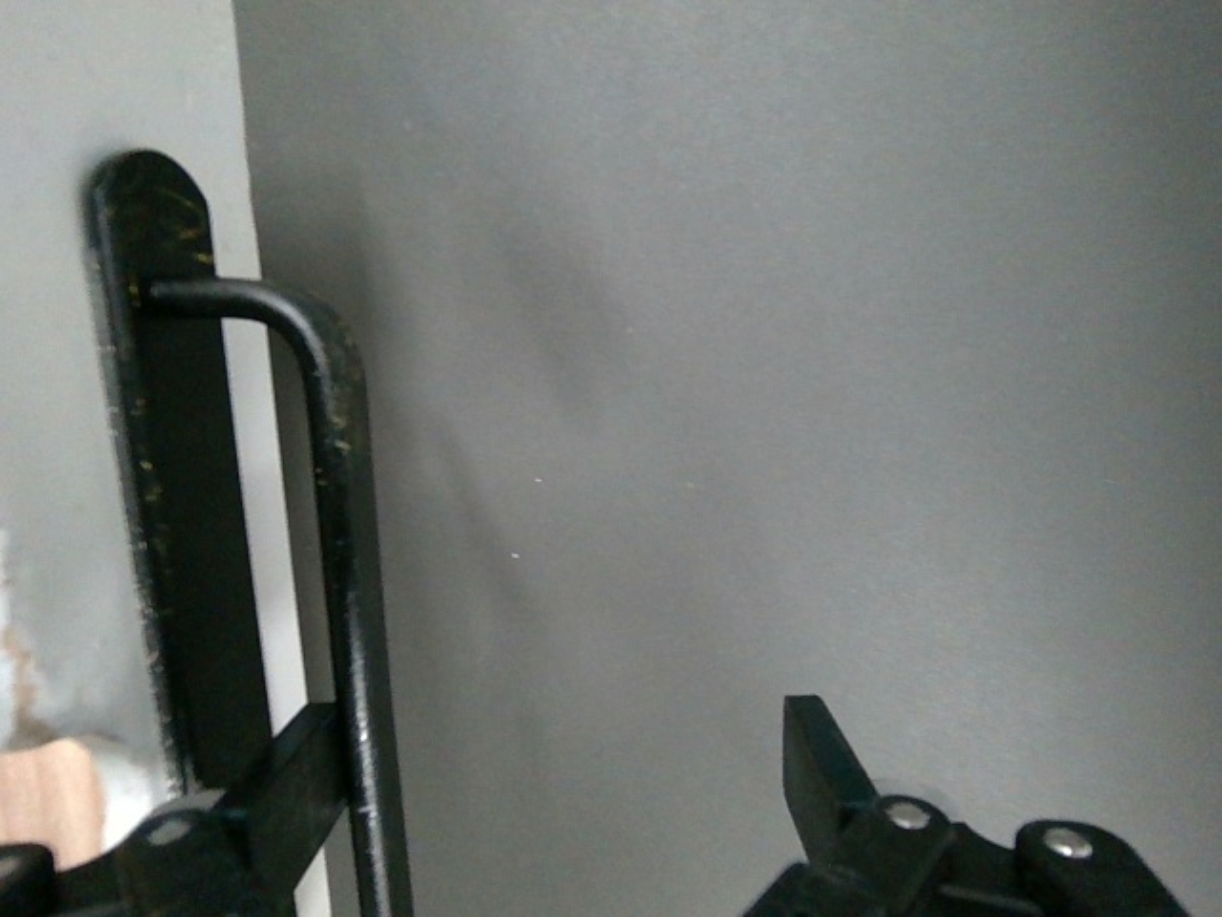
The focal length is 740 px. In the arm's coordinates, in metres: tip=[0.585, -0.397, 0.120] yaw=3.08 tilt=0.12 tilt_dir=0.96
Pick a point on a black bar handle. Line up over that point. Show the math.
Black bar handle: pixel (342, 499)
Going straight down, the gripper lands at: (611, 561)
Error right in the picture ~ -0.033 m
Error up in the picture ~ 0.063 m
Picture right, in the arm's axes = (cos(yaw), sin(yaw)) = (cos(3.08), sin(3.08)) = (-0.998, 0.062)
Picture up, in the arm's axes = (-sin(yaw), cos(yaw)) = (-0.062, -0.998)
Move = error right * picture right + error up * picture up = -0.033 * (-0.998, 0.062) + 0.063 * (-0.062, -0.998) = (0.029, -0.065) m
Target = tip + move = (0.585, -0.397) + (0.029, -0.065) = (0.614, -0.462) m
Distance to move = sqrt(0.029**2 + (-0.065)**2) = 0.071 m
Lined up before moving (within 0.02 m)? 0.071 >= 0.02, so no
